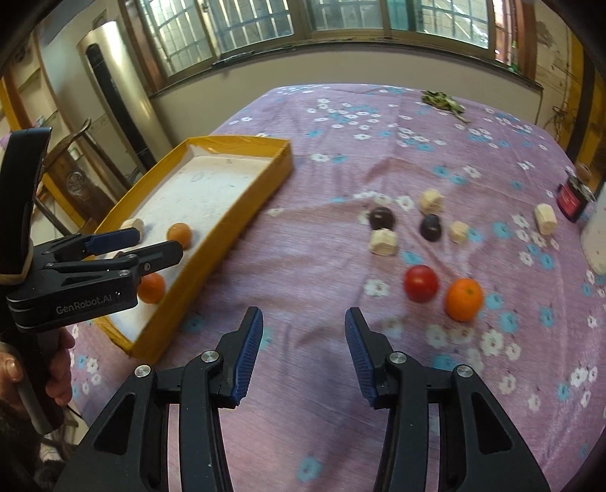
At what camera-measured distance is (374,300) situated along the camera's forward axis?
0.184 metres

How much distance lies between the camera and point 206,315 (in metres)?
0.202

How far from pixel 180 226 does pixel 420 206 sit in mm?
266

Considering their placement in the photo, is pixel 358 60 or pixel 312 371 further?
pixel 358 60

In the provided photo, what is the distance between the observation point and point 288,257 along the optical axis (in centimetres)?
22.4

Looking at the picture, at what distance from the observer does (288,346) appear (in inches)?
6.85

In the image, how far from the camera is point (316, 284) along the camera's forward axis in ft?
0.664

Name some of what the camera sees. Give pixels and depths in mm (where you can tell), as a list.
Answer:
- dark jar (573, 199)
- red tomato (421, 284): 161 mm
- leafy sprig (443, 100): 375 mm
- white container (597, 242)

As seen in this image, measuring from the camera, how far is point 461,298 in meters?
0.143

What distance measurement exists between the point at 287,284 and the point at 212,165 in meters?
0.269

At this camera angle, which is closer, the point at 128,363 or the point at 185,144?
the point at 128,363

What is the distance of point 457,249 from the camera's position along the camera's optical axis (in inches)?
7.49

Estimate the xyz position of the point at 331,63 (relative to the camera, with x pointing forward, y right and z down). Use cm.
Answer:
(93.6, 16.5, -101.1)

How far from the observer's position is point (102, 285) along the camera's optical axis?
88mm

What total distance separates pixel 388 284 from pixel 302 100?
471mm

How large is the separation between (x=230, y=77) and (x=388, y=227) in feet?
5.070

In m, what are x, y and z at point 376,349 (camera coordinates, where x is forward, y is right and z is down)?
(0.082, 0.029, 0.038)

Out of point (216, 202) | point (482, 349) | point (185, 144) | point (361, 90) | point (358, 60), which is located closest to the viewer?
point (482, 349)
